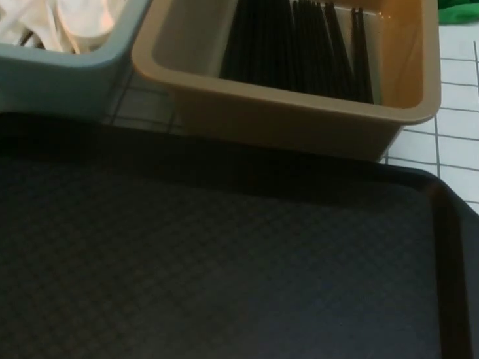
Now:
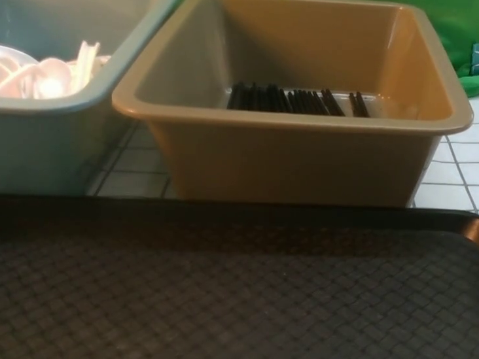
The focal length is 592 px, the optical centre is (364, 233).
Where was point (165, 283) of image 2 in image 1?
[173, 217]
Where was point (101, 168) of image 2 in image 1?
[118, 86]
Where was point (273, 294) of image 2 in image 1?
[258, 236]
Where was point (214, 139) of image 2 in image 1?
[217, 102]
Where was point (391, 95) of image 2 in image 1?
[391, 15]
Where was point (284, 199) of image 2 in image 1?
[275, 146]
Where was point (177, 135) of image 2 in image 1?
[186, 95]
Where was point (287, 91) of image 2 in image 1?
[292, 0]
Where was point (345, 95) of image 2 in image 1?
[347, 10]
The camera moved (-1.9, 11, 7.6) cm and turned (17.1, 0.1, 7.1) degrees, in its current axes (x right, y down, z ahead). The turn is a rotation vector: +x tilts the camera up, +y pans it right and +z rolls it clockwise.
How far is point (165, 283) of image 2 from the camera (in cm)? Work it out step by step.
Match in image 1: (173, 217)
Lens distortion: small
Without the rotation = (173, 217) rotated by (-17.1, -0.1, -7.1) degrees = (174, 423)
Parallax in y = 423 - 283 = 140 px
Pixels from centre = 423 - 233 = 190 px
Depth = (focal length · move down - pixels from centre · move ahead) / parallax = (592 · 11 - 190 · 7.6) / 140 = (6512 - 1444) / 140 = 5068 / 140 = 36.2 cm
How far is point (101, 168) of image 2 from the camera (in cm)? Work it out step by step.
Match in image 1: (118, 86)
Lens distortion: small
Without the rotation = (118, 86) rotated by (-17.1, -0.1, -7.1) degrees = (117, 296)
Parallax in y = 296 - 168 = 128 px
Pixels from centre = 296 - 233 = 63 px
Depth = (focal length · move down - pixels from centre · move ahead) / parallax = (592 · 11 - 63 · 7.6) / 128 = (6512 - 478.8) / 128 = 6033.2 / 128 = 47.1 cm
